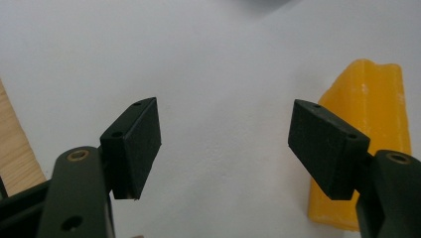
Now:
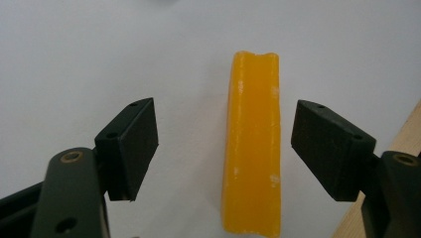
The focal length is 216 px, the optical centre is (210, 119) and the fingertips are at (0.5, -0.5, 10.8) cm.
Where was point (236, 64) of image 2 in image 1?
[357, 70]
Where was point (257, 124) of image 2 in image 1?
[383, 126]
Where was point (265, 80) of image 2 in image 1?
[389, 87]
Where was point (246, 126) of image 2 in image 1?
[372, 126]
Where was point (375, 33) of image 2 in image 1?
out of view
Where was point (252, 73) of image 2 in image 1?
[375, 79]
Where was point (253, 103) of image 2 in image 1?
[378, 106]
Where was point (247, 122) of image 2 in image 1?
[373, 122]
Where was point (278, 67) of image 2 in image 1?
[401, 77]
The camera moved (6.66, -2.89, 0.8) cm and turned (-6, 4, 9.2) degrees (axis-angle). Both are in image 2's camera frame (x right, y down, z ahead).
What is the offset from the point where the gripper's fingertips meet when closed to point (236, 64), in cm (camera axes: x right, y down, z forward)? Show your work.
Match in image 1: (357, 70)
Lens distortion: small
Without the rotation = (357, 70) rotated by (6, -4, -9.2) degrees = (329, 26)
Shift in x = 329 − 236 = 93 px
Pixels from centre = 329 − 210 = 119 px
Depth = (focal length × move right − pixels from centre × move ahead) / shift = (216 × 6.66 − 119 × 0.8) / 93 = (1438.56 − 95.2) / 93 = 1343.36 / 93 = 14.4 cm
Right of the camera = (x − centre x) × depth / focal length = (236 − 210) × 14.4 / 216 = 1.7 cm
Down from the camera = (y − centre y) × depth / focal length = (64 − 119) × 14.4 / 216 = -3.7 cm
Offset = (right, down, depth) − fingertips = (1.7, -3.7, 14.4) − (0.5, -0.5, 10.8) = (1.2, -3.2, 3.6) cm
Would closing now pinch that exact spot? no
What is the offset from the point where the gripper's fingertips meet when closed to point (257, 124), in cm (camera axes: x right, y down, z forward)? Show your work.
Match in image 1: (383, 126)
Lens distortion: small
Without the rotation = (383, 126) rotated by (6, -4, -9.2) degrees = (358, 78)
Shift in x = 358 − 257 = 101 px
Pixels from centre = 358 − 210 = 148 px
Depth = (focal length × move right − pixels from centre × move ahead) / shift = (216 × 6.66 − 148 × 0.8) / 101 = (1438.56 − 118.4) / 101 = 1320.16 / 101 = 13.1 cm
Right of the camera = (x − centre x) × depth / focal length = (257 − 210) × 13.1 / 216 = 2.9 cm
Down from the camera = (y − centre y) × depth / focal length = (124 − 119) × 13.1 / 216 = 0.3 cm
Offset = (right, down, depth) − fingertips = (2.9, 0.3, 13.1) − (0.5, -0.5, 10.8) = (2.4, 0.8, 2.3) cm
Would closing now pinch that exact spot? no
